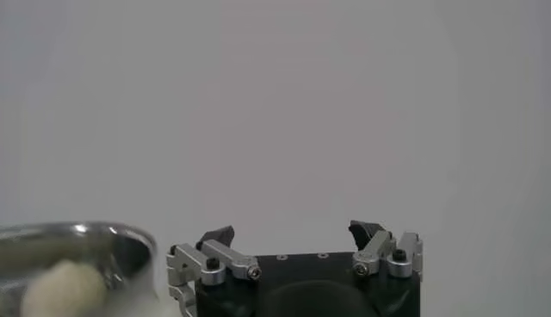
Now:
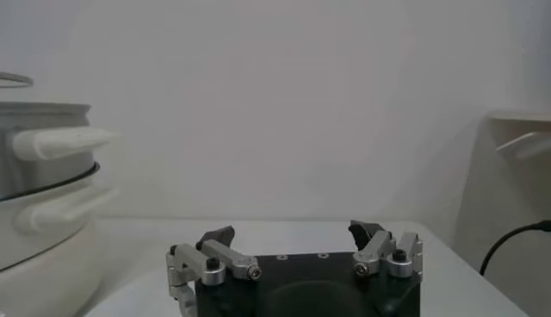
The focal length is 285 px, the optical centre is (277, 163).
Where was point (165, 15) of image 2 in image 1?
[236, 115]
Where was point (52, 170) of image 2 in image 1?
out of view
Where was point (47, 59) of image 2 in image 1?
[128, 151]
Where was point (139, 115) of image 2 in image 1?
[204, 213]
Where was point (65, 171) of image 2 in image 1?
out of view
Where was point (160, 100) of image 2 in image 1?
[226, 199]
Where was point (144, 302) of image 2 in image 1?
out of view
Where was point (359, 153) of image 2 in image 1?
[465, 290]
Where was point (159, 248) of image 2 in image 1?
out of view
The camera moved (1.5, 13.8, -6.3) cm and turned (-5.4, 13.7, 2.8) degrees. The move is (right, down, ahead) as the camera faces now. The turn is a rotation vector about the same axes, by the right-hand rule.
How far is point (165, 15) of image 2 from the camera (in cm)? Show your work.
Same point in image 1: (236, 115)
Lens distortion: small
With the camera's turn undone = (236, 115) rotated by (5.4, -13.7, -2.8) degrees = (157, 86)
Parallax in y = 86 - 15 = 71 px
Pixels from centre = 86 - 163 = -77 px
Depth = (focal length * move down - pixels from centre * move ahead) / parallax = (285 * 13.8 - (-77) * (-6.3)) / 71 = (3933 - 485.1) / 71 = 3447.9 / 71 = 48.6 cm
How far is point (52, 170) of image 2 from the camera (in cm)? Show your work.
Same point in image 1: out of view, so can't triangulate
Depth ≈ 24.8 cm
